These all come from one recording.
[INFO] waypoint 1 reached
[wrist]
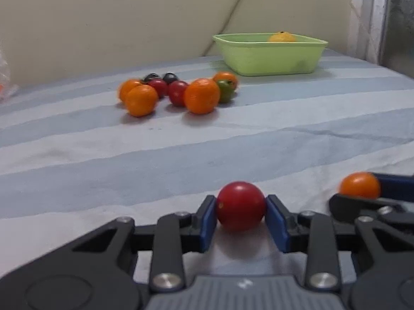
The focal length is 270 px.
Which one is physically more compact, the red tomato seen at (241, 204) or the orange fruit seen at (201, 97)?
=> red tomato
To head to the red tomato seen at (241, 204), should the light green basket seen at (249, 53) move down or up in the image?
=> down
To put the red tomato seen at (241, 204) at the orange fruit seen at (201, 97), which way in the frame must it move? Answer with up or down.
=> up
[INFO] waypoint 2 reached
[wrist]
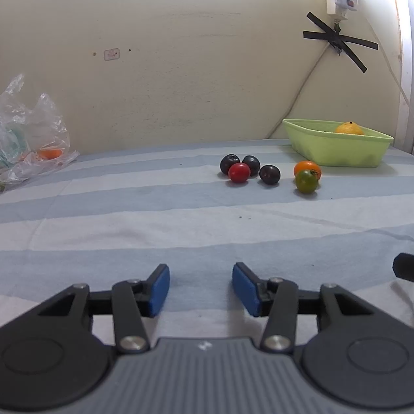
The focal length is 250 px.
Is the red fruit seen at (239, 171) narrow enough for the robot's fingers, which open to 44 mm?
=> yes
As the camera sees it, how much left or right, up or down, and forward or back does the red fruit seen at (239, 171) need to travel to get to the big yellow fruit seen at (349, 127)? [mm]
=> right: 214, up: 102, forward: 72
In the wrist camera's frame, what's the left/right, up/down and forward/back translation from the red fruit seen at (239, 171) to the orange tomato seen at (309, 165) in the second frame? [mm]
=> right: 83, up: 7, back: 16
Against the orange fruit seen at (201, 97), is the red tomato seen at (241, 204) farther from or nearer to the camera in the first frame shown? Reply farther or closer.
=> closer
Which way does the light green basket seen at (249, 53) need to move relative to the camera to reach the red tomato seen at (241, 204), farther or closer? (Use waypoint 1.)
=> closer
